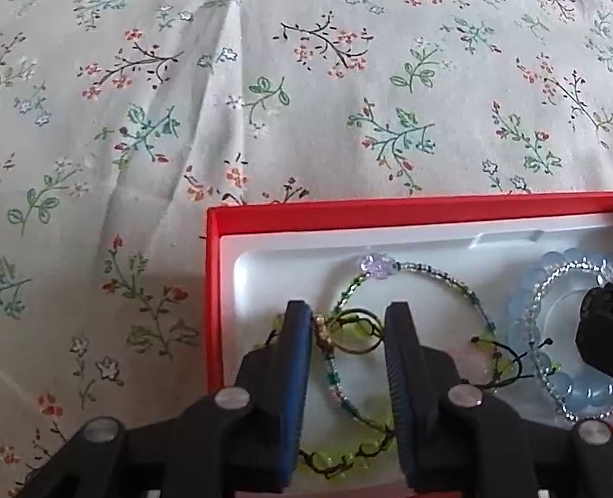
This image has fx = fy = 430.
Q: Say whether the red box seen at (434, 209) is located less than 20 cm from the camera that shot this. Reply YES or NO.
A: YES
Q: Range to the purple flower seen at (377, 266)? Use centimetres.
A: That's 14.2 cm.
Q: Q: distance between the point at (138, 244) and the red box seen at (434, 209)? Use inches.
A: roughly 4.6 in
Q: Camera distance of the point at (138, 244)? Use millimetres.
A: I'd say 171 mm.
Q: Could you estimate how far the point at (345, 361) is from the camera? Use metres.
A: The camera is 0.131 m from the point at (345, 361).
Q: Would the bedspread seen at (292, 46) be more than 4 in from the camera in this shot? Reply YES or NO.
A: YES
